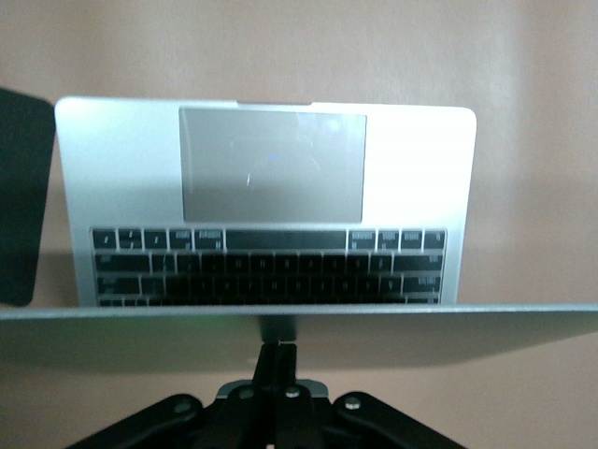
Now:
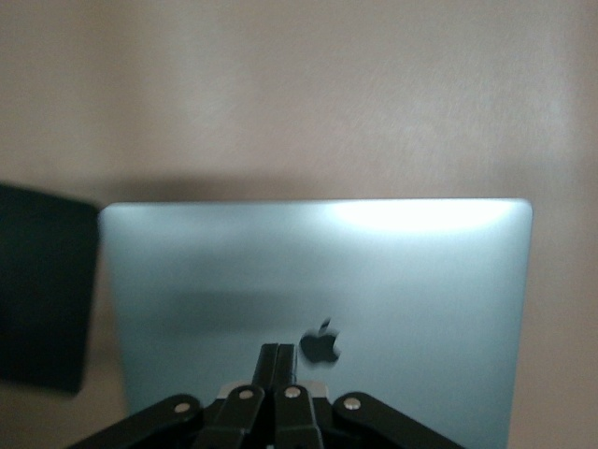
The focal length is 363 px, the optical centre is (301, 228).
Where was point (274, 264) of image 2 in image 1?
[233, 165]
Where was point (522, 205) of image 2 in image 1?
[469, 112]
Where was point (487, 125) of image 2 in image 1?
[437, 34]
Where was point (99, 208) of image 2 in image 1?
[54, 102]
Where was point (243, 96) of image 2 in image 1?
out of view
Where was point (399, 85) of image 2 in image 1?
out of view
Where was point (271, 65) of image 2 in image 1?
out of view
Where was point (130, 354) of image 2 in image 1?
[87, 258]
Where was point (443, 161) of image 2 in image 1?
[396, 68]
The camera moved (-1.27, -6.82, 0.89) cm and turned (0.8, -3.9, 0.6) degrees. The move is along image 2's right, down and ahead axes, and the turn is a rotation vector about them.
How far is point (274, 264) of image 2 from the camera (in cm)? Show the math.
Same point in image 1: (233, 165)
Lens distortion: small
Without the rotation = (233, 165) rotated by (-0.8, 3.9, -0.6) degrees = (258, 171)
Disparity in y = 171 - 264 = -93 px
Pixels from centre = 171 - 228 = -57 px
Depth = (focal length * move down - pixels from centre * move ahead) / disparity = (363 * (-6.82) - (-57) * 0.89) / (-93) = (-2475.66 - (-50.73)) / (-93) = -2424.93 / (-93) = 26.1 cm
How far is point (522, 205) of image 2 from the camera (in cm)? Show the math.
Same point in image 1: (469, 112)
Lens distortion: small
Without the rotation = (469, 112) rotated by (-0.8, 3.9, -0.6) degrees = (498, 112)
Disparity in y = 112 - 205 = -93 px
Pixels from centre = 112 - 228 = -116 px
Depth = (focal length * move down - pixels from centre * move ahead) / disparity = (363 * (-6.82) - (-116) * 0.89) / (-93) = (-2475.66 - (-103.24)) / (-93) = -2372.42 / (-93) = 25.5 cm
